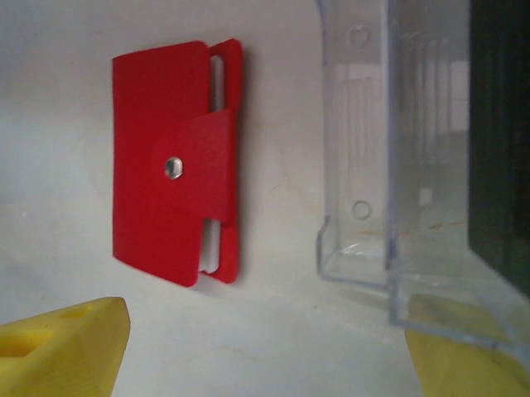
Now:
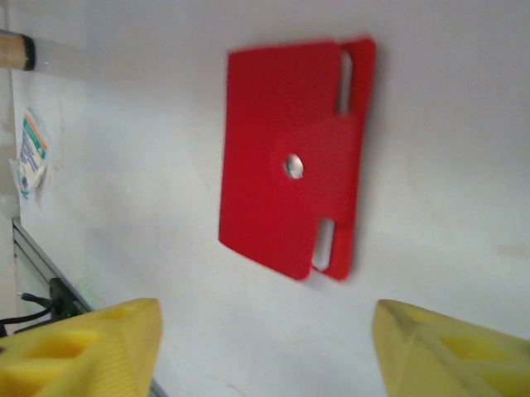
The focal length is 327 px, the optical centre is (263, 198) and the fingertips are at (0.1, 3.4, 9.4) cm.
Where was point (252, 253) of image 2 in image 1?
[145, 265]
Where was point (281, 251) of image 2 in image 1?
[170, 258]
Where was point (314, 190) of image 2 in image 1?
[196, 189]
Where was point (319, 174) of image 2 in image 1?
[199, 173]
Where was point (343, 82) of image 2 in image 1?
[216, 82]
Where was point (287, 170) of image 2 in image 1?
[170, 172]
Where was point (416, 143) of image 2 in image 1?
[287, 137]
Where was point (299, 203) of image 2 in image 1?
[183, 206]
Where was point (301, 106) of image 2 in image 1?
[179, 106]
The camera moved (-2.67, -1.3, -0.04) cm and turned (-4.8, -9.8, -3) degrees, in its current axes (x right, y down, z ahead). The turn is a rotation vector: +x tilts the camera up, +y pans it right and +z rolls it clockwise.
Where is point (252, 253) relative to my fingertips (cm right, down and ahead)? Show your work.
Same point in image 1: (145, 265)
Lens distortion: small
Corrected for the turn = (145, 265) rotated by (4.8, 9.8, 3) degrees = (204, 230)
Parallax in x = 204 - 252 = -48 px
Pixels from centre = 204 - 263 = -59 px
Depth = (focal length * move right - pixels from centre * move ahead) / parallax = (327 * (-2.67) - (-59) * (-0.04)) / (-48) = (-873.09 - 2.36) / (-48) = -875.45 / (-48) = 18.2 cm
Right of the camera = (x - centre x) * depth / focal length = (252 - 263) * 18.2 / 327 = -0.6 cm
Down from the camera = (y - centre y) * depth / focal length = (253 - 198) * 18.2 / 327 = 3.1 cm
From the fingertips = (right, down, depth) - fingertips = (-0.6, 3.1, 18.2) - (0.1, 3.4, 9.4) = (-0.7, -0.3, 8.8) cm
Between the fingers? no
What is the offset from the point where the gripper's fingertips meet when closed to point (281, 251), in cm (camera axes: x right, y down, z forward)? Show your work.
Same point in image 1: (170, 258)
Lens distortion: small
Corrected for the turn = (170, 258) rotated by (4.8, 9.8, 3) degrees = (227, 225)
Parallax in x = 227 - 281 = -54 px
Pixels from centre = 227 - 263 = -36 px
Depth = (focal length * move right - pixels from centre * move ahead) / parallax = (327 * (-2.67) - (-36) * (-0.04)) / (-54) = (-873.09 - 1.44) / (-54) = -874.53 / (-54) = 16.2 cm
Right of the camera = (x - centre x) * depth / focal length = (281 - 263) * 16.2 / 327 = 0.9 cm
Down from the camera = (y - centre y) * depth / focal length = (251 - 198) * 16.2 / 327 = 2.6 cm
From the fingertips = (right, down, depth) - fingertips = (0.9, 2.6, 16.2) - (0.1, 3.4, 9.4) = (0.8, -0.8, 6.8) cm
Between the fingers? no
